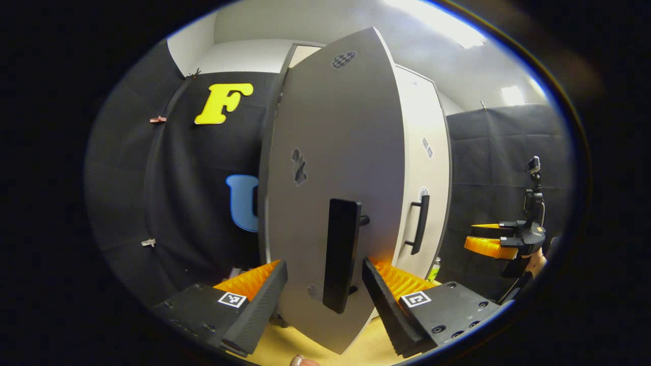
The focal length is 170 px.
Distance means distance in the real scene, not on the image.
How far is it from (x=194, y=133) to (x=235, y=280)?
0.950m

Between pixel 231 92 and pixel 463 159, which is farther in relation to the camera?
pixel 463 159

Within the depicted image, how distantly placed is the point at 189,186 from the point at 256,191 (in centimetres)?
39.4

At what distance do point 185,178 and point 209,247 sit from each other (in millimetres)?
456

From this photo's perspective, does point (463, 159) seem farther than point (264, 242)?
Yes

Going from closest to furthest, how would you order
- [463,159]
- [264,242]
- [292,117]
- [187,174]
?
[292,117] < [264,242] < [187,174] < [463,159]

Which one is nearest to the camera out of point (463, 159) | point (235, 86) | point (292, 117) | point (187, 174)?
point (292, 117)

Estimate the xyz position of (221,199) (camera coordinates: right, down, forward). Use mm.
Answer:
(-559, 82, 745)

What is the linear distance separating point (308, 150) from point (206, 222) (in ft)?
2.717

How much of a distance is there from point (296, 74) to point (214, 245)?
0.986 metres

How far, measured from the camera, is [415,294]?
0.063m

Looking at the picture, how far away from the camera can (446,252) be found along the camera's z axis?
964 mm

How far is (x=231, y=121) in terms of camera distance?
0.739 m

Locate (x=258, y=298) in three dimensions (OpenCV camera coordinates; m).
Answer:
(-0.040, 0.077, 0.070)

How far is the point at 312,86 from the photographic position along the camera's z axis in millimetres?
249

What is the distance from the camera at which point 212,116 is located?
2.229 feet

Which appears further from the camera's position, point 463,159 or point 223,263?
point 463,159

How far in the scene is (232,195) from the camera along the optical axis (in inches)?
30.53

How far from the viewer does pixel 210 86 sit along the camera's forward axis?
2.110 feet

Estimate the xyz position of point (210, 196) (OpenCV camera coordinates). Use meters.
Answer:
(-0.613, 0.063, 0.712)

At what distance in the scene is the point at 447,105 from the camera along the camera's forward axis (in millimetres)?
1538

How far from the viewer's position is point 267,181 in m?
0.329
